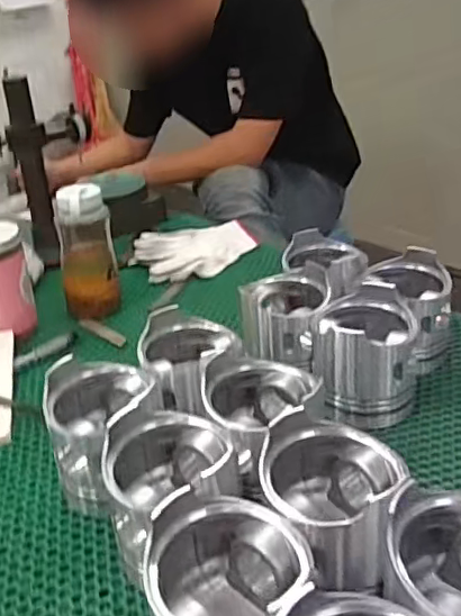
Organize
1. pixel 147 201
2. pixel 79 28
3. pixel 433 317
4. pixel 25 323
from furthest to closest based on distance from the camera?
pixel 79 28, pixel 147 201, pixel 25 323, pixel 433 317

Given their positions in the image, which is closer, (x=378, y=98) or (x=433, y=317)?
(x=433, y=317)

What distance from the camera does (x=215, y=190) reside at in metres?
1.20

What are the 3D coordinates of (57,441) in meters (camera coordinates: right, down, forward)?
(-0.150, 0.114, 0.547)

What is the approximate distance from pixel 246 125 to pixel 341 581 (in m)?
0.99

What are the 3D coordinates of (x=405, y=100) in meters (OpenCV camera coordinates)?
(0.691, -0.825, 2.479)

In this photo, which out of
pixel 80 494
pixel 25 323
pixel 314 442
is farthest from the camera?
pixel 25 323

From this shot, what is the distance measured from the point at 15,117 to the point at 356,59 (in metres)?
1.95

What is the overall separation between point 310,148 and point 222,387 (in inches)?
38.40

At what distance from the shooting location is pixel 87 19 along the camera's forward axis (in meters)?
1.26

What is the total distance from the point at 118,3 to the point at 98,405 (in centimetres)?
94.7

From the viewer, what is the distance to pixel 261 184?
1.25 meters

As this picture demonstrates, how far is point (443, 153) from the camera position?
237.1 centimetres

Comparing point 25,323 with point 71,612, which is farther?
point 25,323

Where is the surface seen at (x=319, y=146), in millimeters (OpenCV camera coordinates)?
(207, -376, 1450)

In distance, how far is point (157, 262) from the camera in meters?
0.98

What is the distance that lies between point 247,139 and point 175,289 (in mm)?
475

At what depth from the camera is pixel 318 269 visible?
727mm

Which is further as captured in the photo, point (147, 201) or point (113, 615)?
point (147, 201)

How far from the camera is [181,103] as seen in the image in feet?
4.86

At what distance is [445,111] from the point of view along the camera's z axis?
7.594 feet

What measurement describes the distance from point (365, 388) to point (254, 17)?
96.7 cm

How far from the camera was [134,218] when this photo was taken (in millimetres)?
1149
